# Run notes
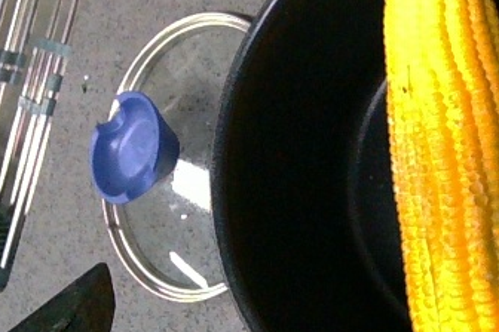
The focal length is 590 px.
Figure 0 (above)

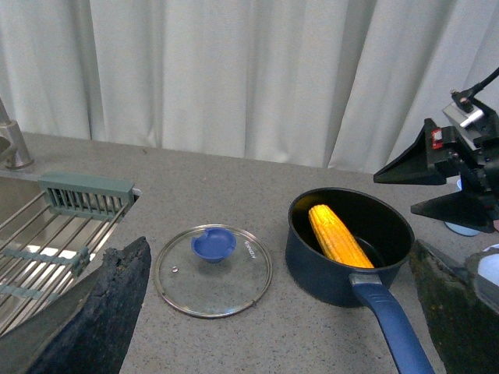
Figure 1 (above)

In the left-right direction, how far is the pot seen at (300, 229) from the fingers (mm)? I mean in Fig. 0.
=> 8 left
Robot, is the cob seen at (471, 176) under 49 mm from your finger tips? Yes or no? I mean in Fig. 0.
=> No.
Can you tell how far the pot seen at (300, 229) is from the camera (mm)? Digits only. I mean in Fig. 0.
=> 250
